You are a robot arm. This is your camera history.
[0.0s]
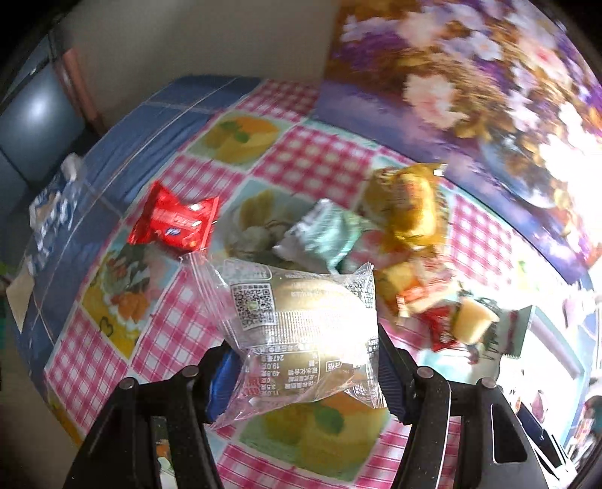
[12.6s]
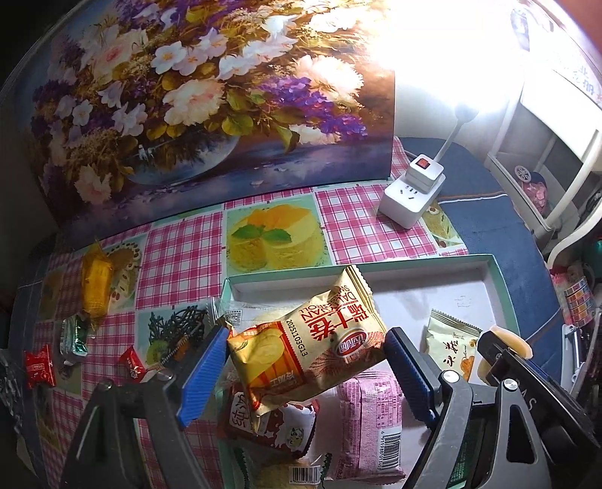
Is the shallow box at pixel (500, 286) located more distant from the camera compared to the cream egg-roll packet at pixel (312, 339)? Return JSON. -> {"result": true}
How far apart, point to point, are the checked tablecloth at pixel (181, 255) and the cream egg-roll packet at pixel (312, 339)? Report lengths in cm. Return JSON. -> {"result_cm": 22.2}
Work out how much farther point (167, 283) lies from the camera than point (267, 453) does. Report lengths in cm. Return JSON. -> {"result_cm": 9.5}
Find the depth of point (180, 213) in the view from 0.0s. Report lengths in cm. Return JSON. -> {"result_cm": 18.8}
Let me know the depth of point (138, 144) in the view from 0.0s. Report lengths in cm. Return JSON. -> {"result_cm": 28.1}
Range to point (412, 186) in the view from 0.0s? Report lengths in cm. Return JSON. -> {"result_cm": 19.9}
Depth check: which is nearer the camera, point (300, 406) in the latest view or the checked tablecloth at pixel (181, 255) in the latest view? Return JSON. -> {"result": "point (300, 406) in the latest view"}
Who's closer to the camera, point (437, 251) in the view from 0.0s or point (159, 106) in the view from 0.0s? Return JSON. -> {"result": "point (437, 251) in the view from 0.0s"}
